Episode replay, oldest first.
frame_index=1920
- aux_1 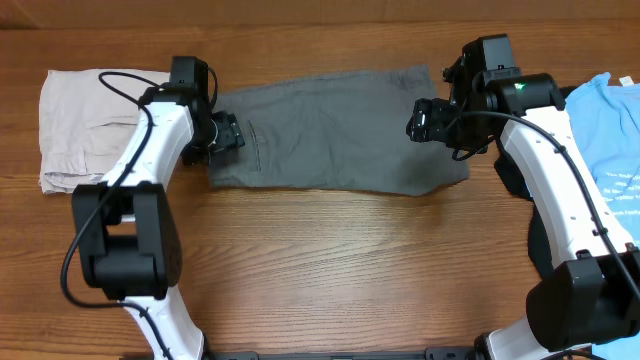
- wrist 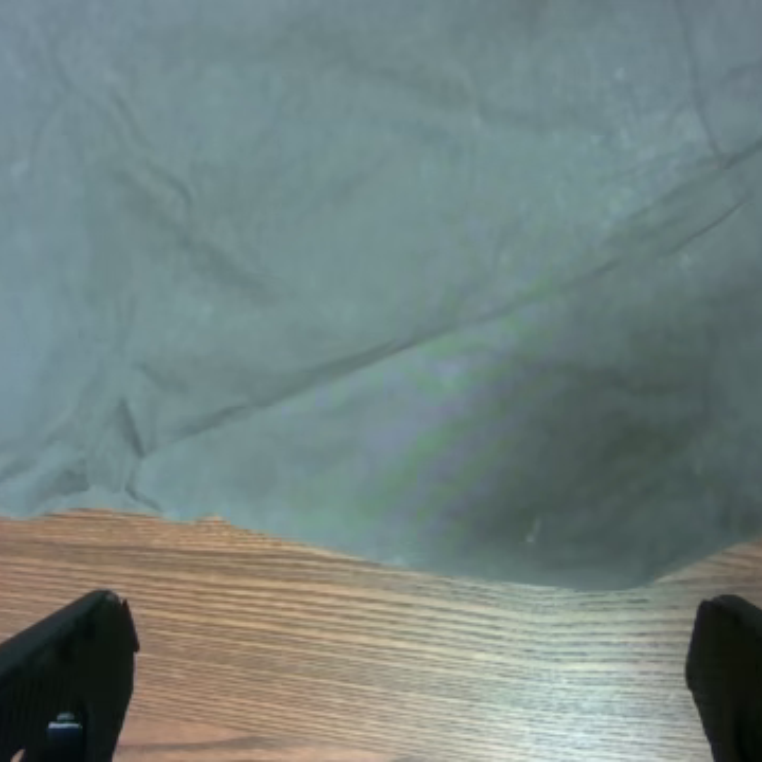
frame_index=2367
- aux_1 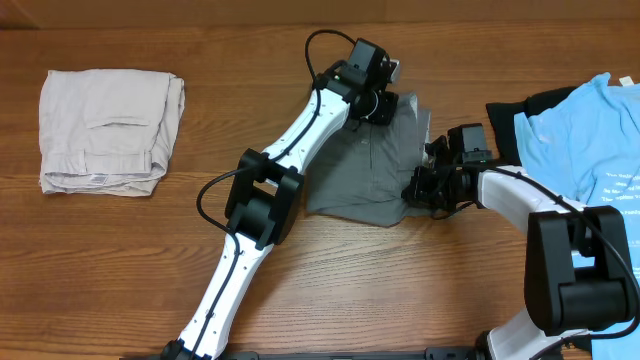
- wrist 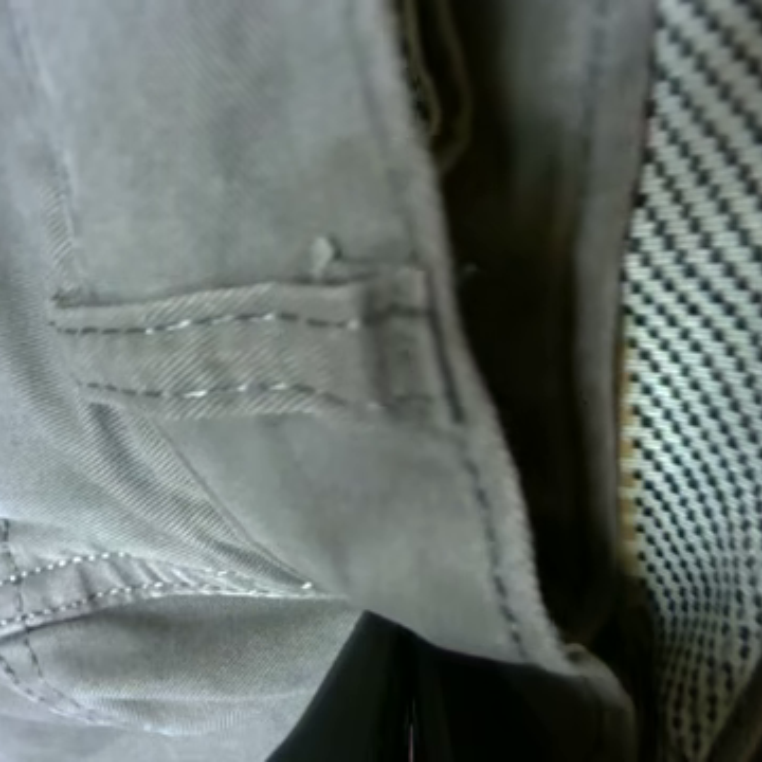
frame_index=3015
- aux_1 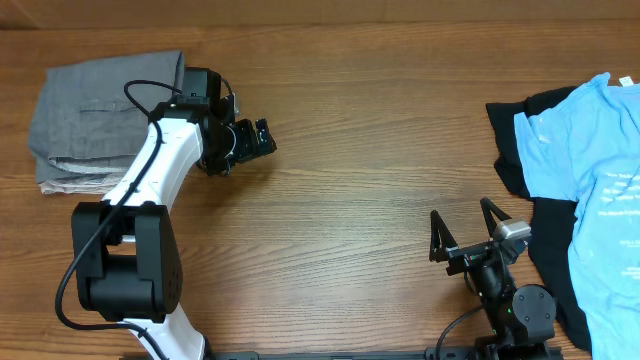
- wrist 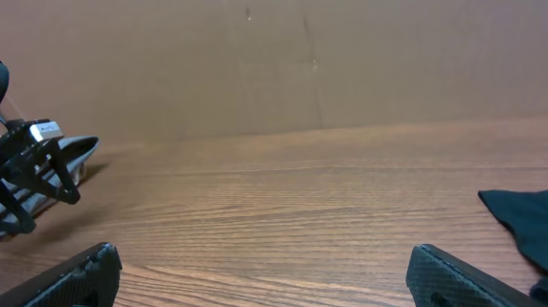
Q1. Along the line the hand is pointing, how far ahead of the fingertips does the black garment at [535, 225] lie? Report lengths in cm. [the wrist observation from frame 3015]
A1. about 17.4 cm

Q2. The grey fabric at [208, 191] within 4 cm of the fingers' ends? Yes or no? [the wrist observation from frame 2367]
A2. no

